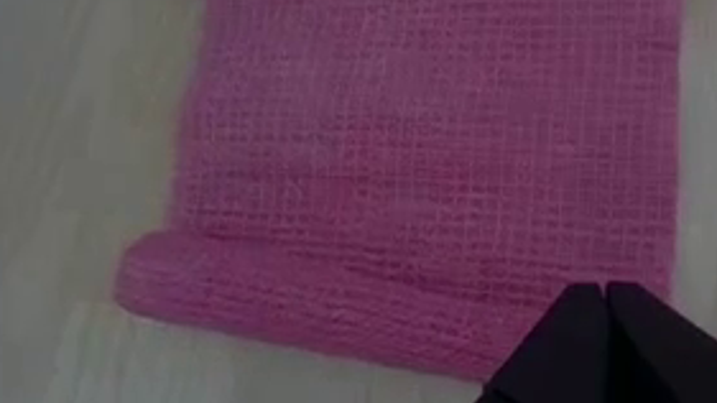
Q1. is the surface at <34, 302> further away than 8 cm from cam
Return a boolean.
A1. True

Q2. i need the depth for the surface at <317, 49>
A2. 16.7 cm.

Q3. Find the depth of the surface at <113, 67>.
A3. 18.9 cm.

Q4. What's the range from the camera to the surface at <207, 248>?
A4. 16.5 cm.

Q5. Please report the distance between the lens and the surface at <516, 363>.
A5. 7.9 cm.

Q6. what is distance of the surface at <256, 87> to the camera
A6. 17.0 cm.

